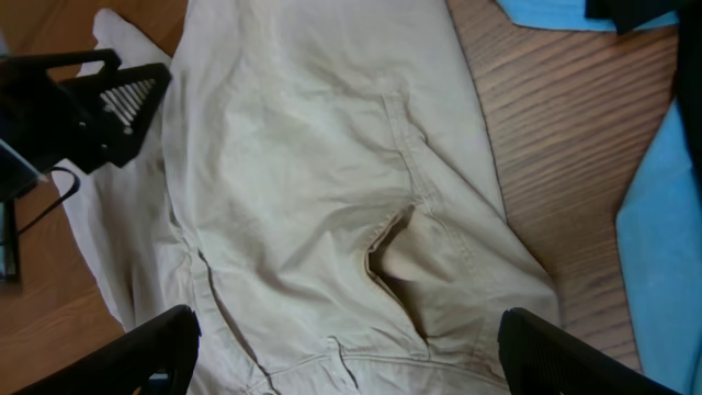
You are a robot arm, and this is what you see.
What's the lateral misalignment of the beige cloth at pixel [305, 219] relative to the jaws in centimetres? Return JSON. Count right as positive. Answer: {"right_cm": -4}
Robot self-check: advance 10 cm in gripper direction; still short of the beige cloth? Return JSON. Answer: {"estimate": true}
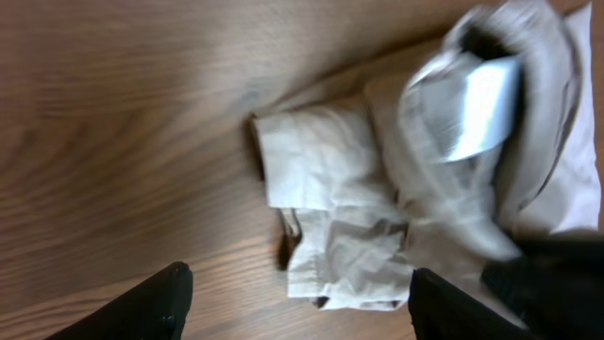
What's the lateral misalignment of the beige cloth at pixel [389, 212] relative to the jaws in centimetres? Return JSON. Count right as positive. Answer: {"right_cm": 8}
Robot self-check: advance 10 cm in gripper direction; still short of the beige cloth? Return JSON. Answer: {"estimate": true}
